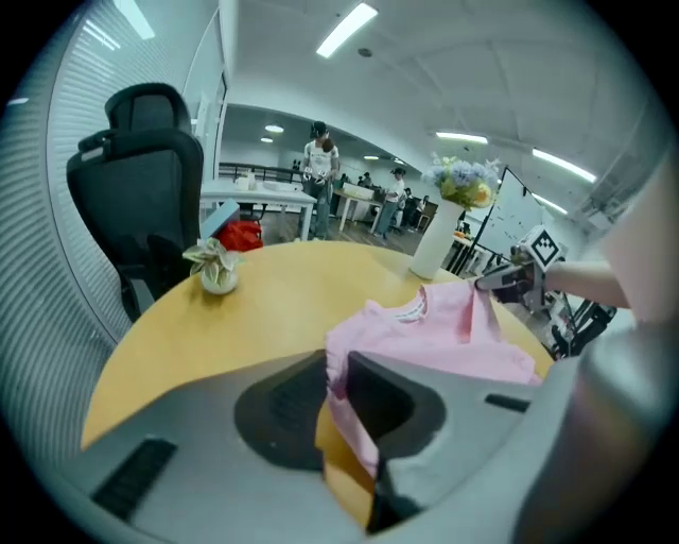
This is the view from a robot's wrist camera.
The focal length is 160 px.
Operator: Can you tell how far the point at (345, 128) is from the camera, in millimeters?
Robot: 2874 millimeters
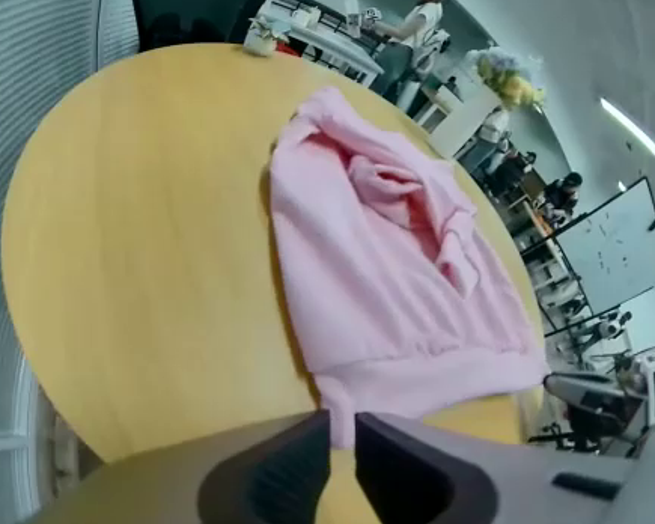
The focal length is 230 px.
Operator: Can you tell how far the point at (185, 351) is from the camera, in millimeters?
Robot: 105 millimeters
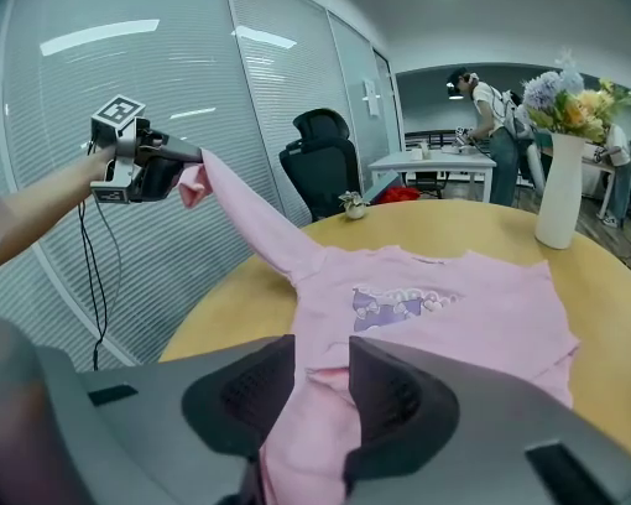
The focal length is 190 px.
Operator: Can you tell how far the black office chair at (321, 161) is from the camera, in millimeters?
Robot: 760 millimeters
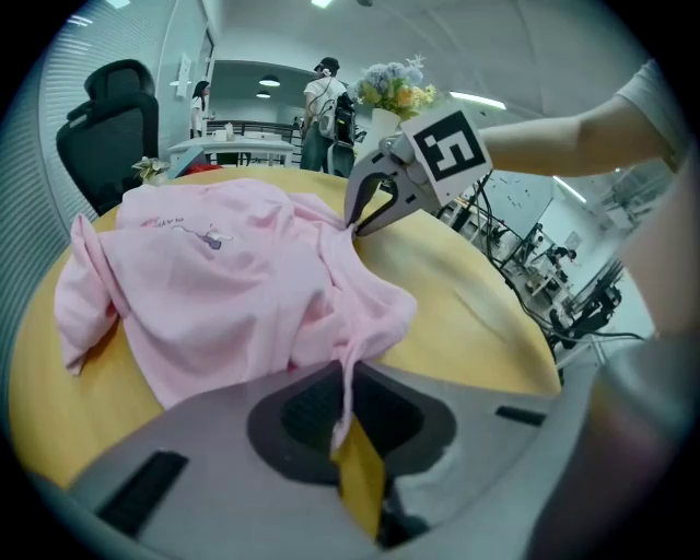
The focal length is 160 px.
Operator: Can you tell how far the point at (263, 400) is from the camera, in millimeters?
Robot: 52 millimeters
